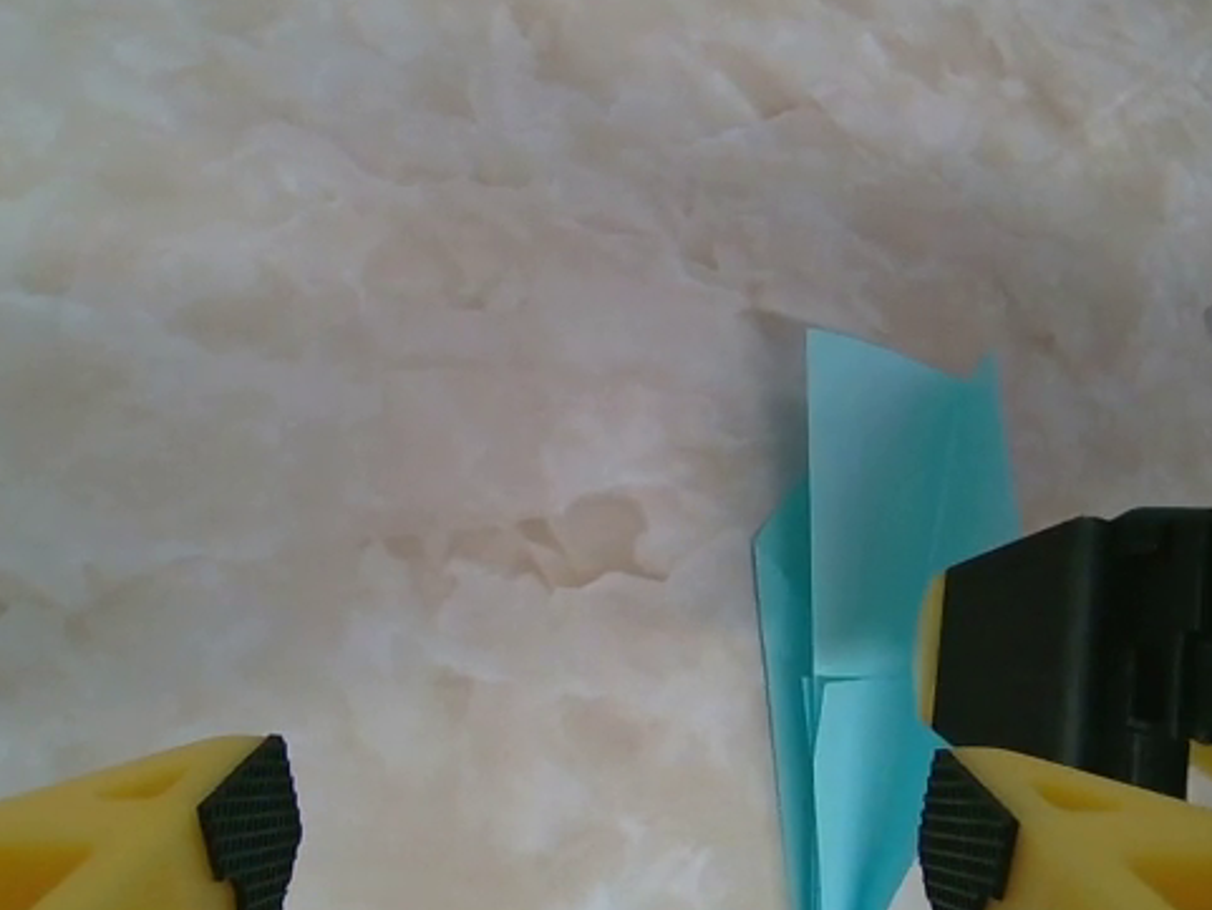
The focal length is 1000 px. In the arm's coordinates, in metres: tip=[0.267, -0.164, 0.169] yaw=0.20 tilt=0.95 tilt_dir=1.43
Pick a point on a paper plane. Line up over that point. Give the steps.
Paper plane: at (873, 578)
Where the gripper would land: (312, 838)
Offset right in the image ~ 0.152 m
Offset up in the image ~ 0.075 m
Image right, in the arm's axes = (cos(yaw), sin(yaw)) = (cos(0.20), sin(0.20)) = (0.980, 0.199)
Image up, in the arm's axes = (-sin(yaw), cos(yaw)) = (-0.199, 0.980)
Move = offset right * image right + offset up * image up = 0.152 * (0.980, 0.199) + 0.075 * (-0.199, 0.980) = (0.134, 0.104) m
New position = tip + move = (0.267, -0.164) + (0.134, 0.104) = (0.401, -0.060) m
Distance to move = sqrt(0.134**2 + 0.104**2) = 0.170 m
Lined up already (within 0.02 m)? 0.170 >= 0.02, so no
